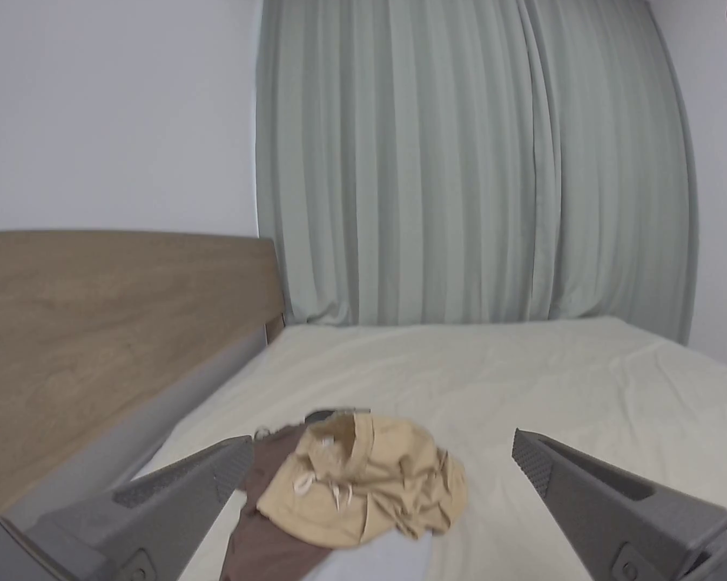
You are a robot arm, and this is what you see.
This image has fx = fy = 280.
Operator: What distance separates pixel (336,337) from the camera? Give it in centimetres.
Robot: The depth is 128.6 cm.
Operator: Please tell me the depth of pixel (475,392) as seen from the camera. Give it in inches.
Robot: Roughly 29.0 in from the viewpoint.
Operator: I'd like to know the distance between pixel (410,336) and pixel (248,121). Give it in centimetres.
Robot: 135.9 cm or so.
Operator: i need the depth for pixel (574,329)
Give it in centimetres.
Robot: The camera is 119.3 cm from pixel (574,329).
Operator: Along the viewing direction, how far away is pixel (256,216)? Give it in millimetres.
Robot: Depth: 1409 mm.
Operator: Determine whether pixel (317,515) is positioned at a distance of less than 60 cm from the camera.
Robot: yep
